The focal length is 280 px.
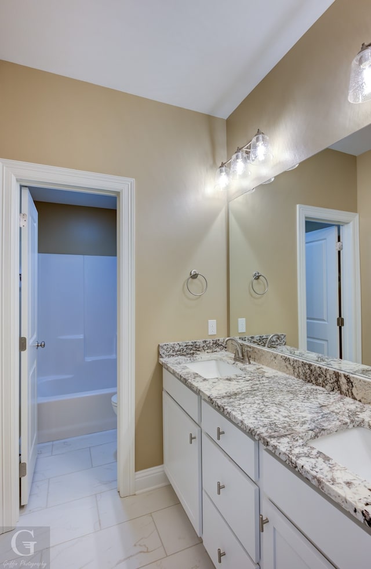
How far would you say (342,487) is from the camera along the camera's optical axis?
0.64m

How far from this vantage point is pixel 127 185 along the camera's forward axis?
1.85 metres

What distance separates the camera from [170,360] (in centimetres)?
185

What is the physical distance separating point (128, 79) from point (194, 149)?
60cm

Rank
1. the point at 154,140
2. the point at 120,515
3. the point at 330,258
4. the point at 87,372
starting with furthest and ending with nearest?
the point at 87,372 → the point at 154,140 → the point at 120,515 → the point at 330,258

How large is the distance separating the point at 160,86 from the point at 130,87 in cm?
20

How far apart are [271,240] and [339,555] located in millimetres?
1462

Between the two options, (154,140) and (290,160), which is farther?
(154,140)

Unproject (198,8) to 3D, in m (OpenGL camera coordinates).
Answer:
(0.06, 1.30, -1.33)

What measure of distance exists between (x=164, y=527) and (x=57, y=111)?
250cm

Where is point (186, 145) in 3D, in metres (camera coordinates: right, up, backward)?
(0.01, 1.01, -2.04)

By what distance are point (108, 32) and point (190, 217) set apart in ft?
3.59

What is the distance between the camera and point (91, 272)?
3.43m

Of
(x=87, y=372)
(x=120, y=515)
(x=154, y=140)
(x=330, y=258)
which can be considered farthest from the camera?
(x=87, y=372)

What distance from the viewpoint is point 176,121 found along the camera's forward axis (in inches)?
79.4

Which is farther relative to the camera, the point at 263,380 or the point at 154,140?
the point at 154,140

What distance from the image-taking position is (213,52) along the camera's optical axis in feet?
5.15

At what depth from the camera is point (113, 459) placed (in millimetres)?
2203

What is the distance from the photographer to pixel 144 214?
1896 millimetres

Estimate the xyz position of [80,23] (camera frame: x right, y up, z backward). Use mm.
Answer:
(-518, 1292, -1389)

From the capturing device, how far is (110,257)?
349cm

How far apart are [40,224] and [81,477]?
8.18 ft

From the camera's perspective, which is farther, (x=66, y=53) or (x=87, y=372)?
(x=87, y=372)
